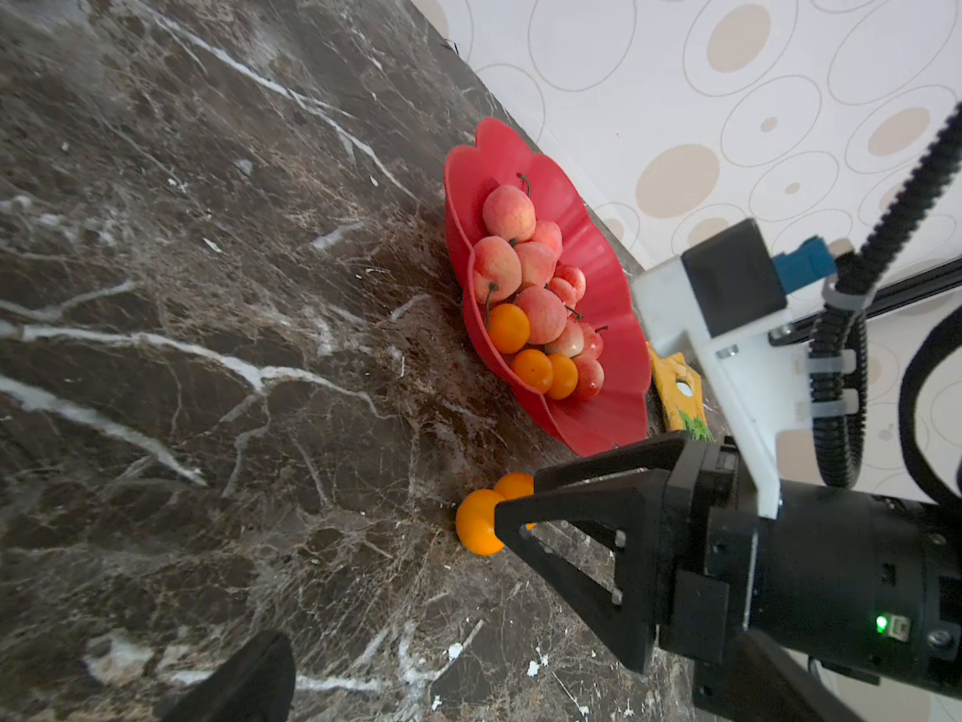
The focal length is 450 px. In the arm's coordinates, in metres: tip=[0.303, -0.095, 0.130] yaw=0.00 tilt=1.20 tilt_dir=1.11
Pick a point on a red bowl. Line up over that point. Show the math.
Red bowl: pixel (592, 419)
Where the gripper would land: (261, 663)
Error right in the image ≈ 0.206 m
Error up in the image ≈ 0.164 m
Image right, in the arm's axes = (cos(yaw), sin(yaw)) = (cos(0.00), sin(0.00)) = (1.000, 0.000)
Image up, in the arm's axes = (-sin(yaw), cos(yaw)) = (0.000, 1.000)
Move = error right * image right + error up * image up = 0.206 * (1.000, 0.000) + 0.164 * (0.000, 1.000) = (0.206, 0.164) m
Goal = tip + move = (0.303, -0.095) + (0.206, 0.164) = (0.509, 0.069) m
Distance to move = sqrt(0.206^2 + 0.164^2) = 0.263 m
Already lined up (within 0.02 m)? 0.263 >= 0.02, so no
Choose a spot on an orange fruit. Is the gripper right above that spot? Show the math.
Orange fruit: pixel (476, 535)
Where the gripper would land: (261, 663)
Error right in the image ≈ 0.088 m
Error up in the image ≈ 0.056 m
Image right, in the arm's axes = (cos(yaw), sin(yaw)) = (cos(0.00), sin(0.00)) = (1.000, 0.000)
Image up, in the arm's axes = (-sin(yaw), cos(yaw)) = (0.000, 1.000)
Move = error right * image right + error up * image up = 0.088 * (1.000, 0.000) + 0.056 * (0.000, 1.000) = (0.088, 0.056) m
Goal = tip + move = (0.303, -0.095) + (0.088, 0.056) = (0.391, -0.039) m
Distance to move = sqrt(0.088^2 + 0.056^2) = 0.104 m
Lined up (within 0.02 m)? 0.104 >= 0.02, so no
